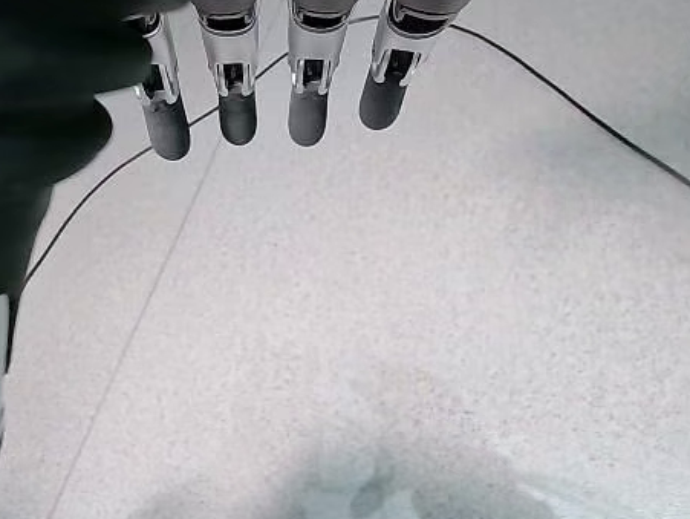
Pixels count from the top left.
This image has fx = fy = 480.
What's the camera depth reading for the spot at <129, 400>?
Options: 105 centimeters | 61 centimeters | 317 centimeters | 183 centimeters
61 centimeters
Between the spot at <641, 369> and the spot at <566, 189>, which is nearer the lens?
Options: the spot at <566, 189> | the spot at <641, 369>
the spot at <641, 369>
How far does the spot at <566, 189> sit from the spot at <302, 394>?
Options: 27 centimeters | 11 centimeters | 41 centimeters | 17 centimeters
41 centimeters
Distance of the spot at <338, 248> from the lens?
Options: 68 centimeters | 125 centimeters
68 centimeters
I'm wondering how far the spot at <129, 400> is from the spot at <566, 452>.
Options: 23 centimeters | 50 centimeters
50 centimeters
